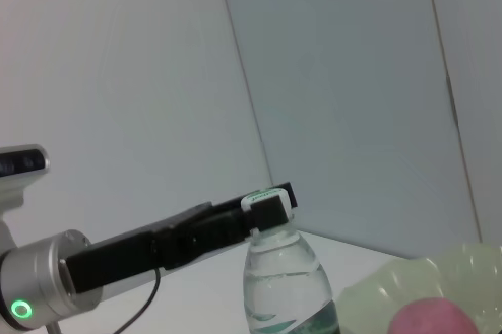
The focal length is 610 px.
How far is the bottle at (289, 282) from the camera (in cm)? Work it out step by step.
Actual span ≈ 5.6 cm
Endpoints: (244, 292), (326, 275)
Span in pixels = √((326 - 244)² + (292 - 275)²) = 84 px
Depth = focal length · actual span / span in pixels = 610 · 5.6 / 84 = 40.7 cm
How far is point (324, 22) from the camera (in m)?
0.725
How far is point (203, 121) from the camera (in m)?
0.901
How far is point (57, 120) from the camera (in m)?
0.804
